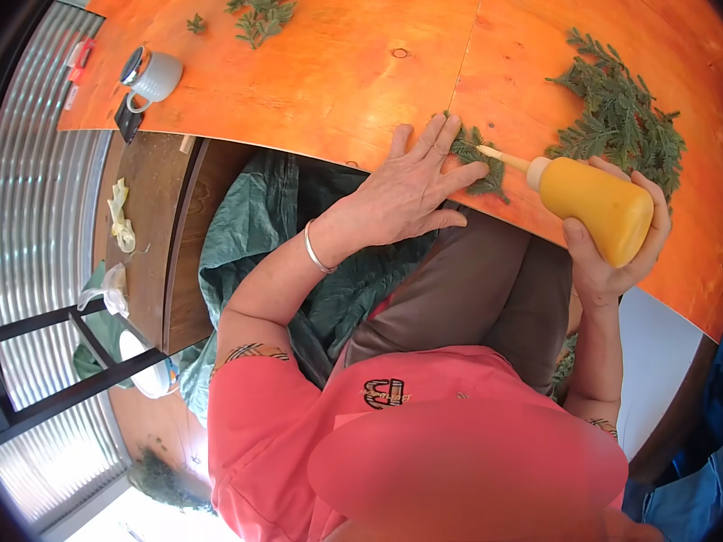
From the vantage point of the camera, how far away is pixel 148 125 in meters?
0.399

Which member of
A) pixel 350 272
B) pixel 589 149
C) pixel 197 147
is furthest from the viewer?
pixel 350 272

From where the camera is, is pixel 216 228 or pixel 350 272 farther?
pixel 350 272

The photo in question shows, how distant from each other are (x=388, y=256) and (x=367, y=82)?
458 millimetres

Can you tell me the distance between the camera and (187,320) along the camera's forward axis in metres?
0.510

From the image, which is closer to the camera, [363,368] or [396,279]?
[363,368]

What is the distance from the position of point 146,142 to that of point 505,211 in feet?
2.219

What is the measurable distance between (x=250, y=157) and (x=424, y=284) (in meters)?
0.400

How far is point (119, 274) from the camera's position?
0.452 m

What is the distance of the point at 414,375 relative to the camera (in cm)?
27.0

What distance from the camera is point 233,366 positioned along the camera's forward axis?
0.780ft

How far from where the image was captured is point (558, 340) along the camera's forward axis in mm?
355

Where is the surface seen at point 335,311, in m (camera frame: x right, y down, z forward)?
(-0.063, 0.096, 0.660)

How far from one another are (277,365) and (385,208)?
186 mm

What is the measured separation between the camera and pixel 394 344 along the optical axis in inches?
16.30

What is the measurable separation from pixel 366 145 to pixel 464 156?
11.3 centimetres

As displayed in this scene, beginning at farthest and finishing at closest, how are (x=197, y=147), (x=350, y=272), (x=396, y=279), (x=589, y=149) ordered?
(x=350, y=272) > (x=396, y=279) > (x=197, y=147) > (x=589, y=149)

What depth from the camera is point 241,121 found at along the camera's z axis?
0.333m

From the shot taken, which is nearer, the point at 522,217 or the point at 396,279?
the point at 522,217

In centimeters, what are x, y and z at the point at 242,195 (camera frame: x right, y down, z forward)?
(-21.8, -13.7, 46.5)

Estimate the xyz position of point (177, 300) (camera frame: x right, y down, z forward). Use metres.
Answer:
(-0.361, 0.060, 0.459)

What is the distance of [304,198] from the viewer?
67.8cm

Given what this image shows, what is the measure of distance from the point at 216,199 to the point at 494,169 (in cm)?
47.0
